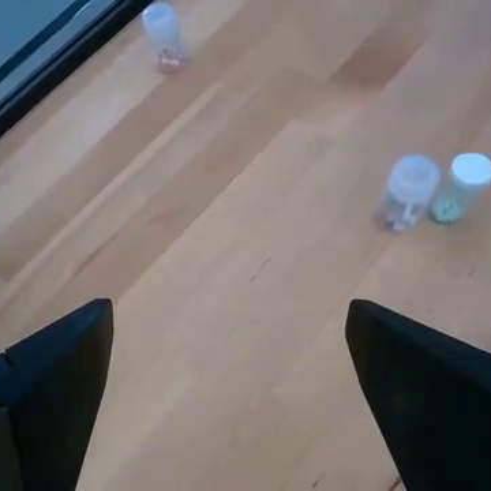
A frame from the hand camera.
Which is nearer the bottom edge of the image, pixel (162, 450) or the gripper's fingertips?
Pixel (162, 450)
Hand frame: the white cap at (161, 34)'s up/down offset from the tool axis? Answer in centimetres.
Up 10.7 centimetres
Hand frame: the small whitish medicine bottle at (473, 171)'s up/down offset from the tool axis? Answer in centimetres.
Up 0.4 centimetres
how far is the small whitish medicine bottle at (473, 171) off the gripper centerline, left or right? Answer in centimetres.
Right 18.6 centimetres
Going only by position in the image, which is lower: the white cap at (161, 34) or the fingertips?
The fingertips
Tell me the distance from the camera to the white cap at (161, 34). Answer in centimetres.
About 43.7 centimetres
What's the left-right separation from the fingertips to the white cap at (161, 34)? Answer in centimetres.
Left 3.8 centimetres
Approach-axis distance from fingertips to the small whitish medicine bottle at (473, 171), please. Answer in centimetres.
About 20.6 centimetres
